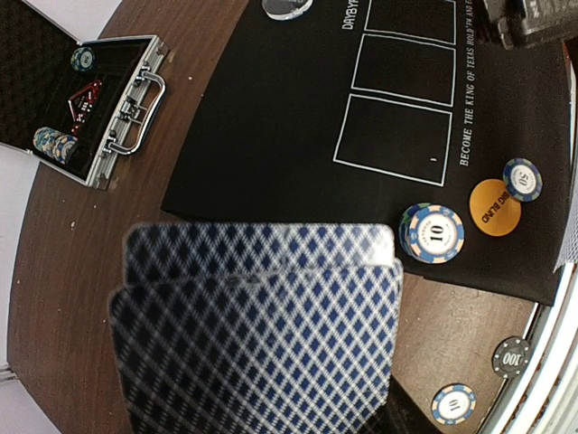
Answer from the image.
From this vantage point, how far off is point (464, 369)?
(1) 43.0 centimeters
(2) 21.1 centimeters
2

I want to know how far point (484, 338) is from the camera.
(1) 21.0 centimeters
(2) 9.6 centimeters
1

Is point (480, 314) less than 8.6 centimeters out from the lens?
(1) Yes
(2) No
2

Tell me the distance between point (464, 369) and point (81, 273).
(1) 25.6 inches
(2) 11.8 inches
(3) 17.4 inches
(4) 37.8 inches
3

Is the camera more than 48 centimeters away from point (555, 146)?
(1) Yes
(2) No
2

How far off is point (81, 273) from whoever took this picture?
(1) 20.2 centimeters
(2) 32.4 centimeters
2

